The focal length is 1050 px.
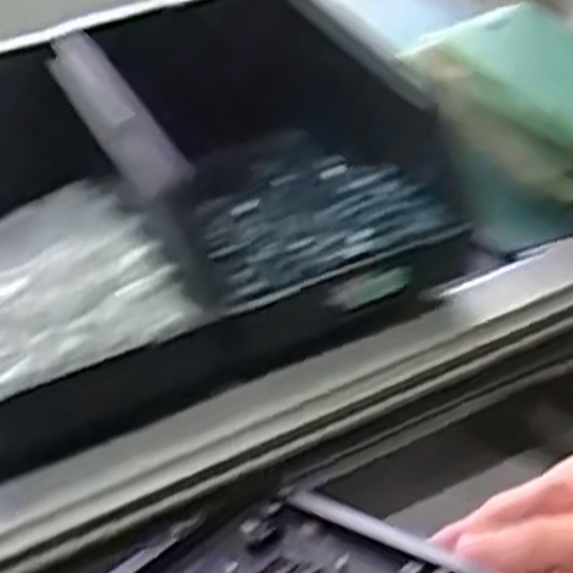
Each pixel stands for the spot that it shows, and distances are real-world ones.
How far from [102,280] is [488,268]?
230 mm

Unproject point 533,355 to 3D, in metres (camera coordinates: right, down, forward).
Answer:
(0.142, 0.040, 0.601)

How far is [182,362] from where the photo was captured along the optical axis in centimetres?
55.6

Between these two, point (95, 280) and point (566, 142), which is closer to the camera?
point (95, 280)

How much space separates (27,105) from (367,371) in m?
0.265

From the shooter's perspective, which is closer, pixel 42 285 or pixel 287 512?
pixel 287 512

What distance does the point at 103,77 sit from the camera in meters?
0.600

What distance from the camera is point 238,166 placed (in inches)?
28.68

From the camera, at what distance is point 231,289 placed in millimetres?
567

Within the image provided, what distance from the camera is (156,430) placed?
0.549 m

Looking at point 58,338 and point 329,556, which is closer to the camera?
point 329,556

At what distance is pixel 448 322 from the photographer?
0.599 m

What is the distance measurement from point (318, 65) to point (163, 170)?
0.576 feet

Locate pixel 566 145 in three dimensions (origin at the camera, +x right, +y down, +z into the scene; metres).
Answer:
(0.174, -0.087, 0.659)

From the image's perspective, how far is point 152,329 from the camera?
538 millimetres

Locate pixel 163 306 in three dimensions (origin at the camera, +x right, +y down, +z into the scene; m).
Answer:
(-0.064, 0.011, 0.550)

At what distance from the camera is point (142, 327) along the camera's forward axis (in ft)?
1.767

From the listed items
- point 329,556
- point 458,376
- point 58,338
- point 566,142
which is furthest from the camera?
point 566,142

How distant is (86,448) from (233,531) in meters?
0.108

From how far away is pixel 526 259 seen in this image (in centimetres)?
61.5

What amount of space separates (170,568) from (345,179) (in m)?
0.276

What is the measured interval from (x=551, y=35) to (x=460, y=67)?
61 millimetres

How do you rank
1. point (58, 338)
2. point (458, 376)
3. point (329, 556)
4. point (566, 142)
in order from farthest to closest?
point (566, 142)
point (458, 376)
point (58, 338)
point (329, 556)
